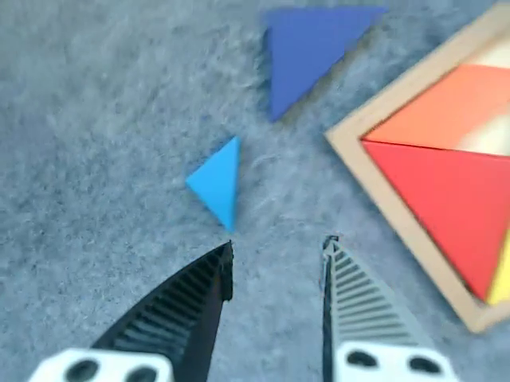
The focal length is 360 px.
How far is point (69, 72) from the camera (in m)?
0.172
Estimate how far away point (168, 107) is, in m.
0.171
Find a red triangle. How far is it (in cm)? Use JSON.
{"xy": [456, 191], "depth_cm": 15.7}
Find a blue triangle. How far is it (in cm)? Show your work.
Position in the image: (213, 182)
Opposite edges: (186, 181), (236, 184)
Size in the image = sqrt((236 - 186)^2 + (184 - 181)^2) = 50 px
True size ≈ 2.4 cm
Distance from the camera = focal length * true size / size in the image = 360 * 2.4 / 50 = 17.3 cm
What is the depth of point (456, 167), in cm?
15.5
